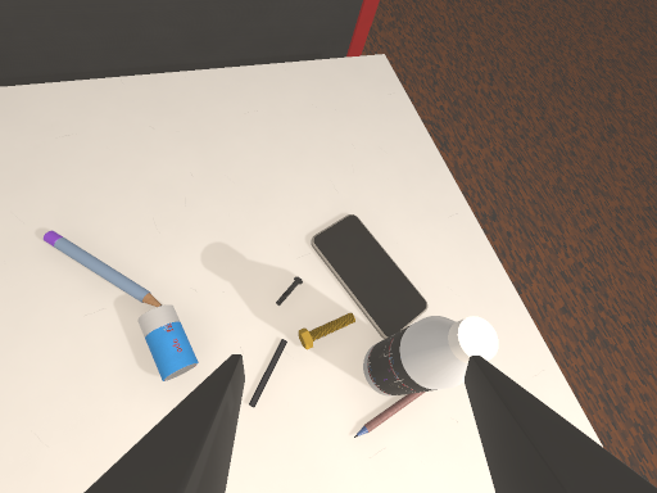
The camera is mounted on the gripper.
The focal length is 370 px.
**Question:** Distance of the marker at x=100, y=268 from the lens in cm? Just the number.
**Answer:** 36.6

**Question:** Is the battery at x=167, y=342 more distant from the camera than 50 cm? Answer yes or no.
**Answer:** No

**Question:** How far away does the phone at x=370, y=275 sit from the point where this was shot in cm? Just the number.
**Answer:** 43.1

